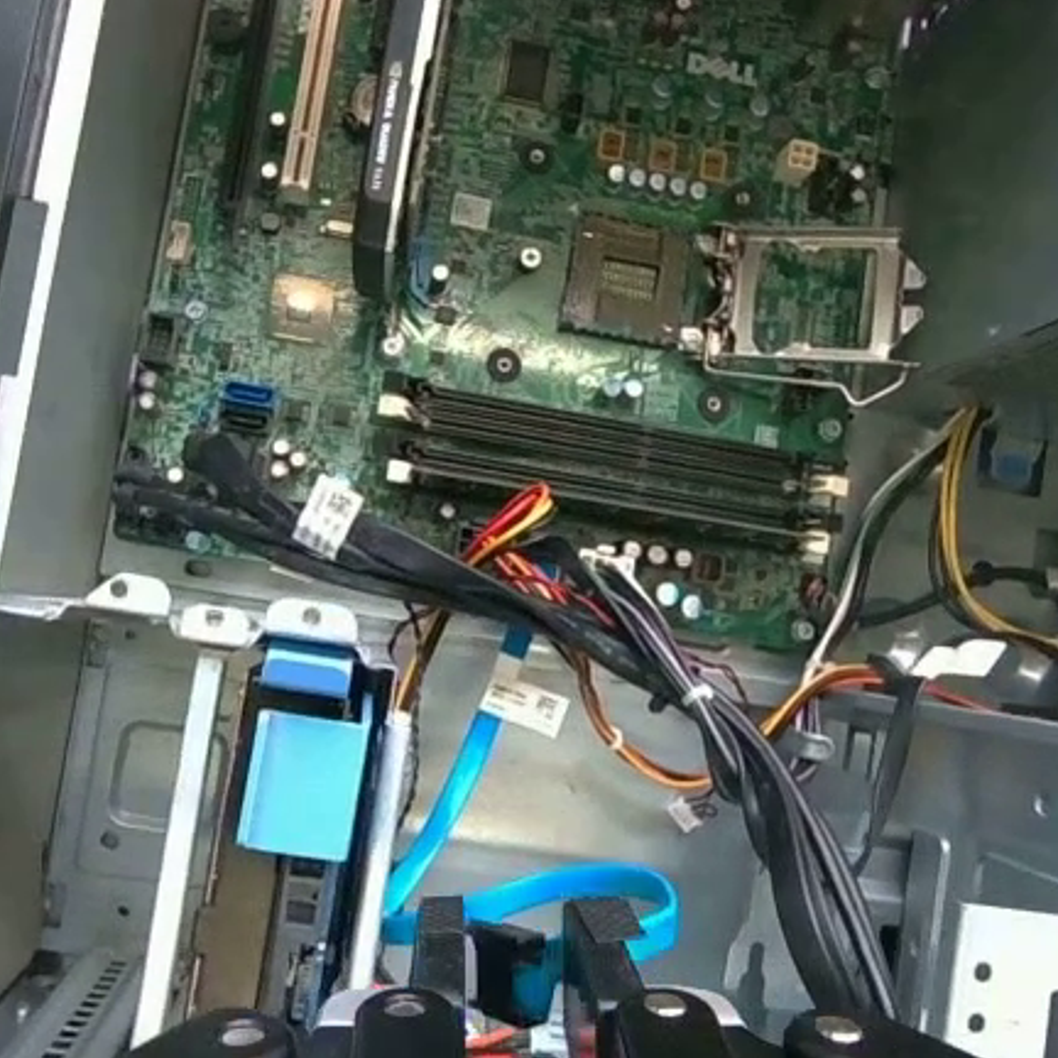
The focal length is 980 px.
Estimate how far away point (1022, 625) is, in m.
0.355
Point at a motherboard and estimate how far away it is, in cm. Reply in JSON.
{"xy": [476, 202], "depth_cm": 33.6}
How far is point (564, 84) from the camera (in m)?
0.340
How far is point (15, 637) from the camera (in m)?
0.258
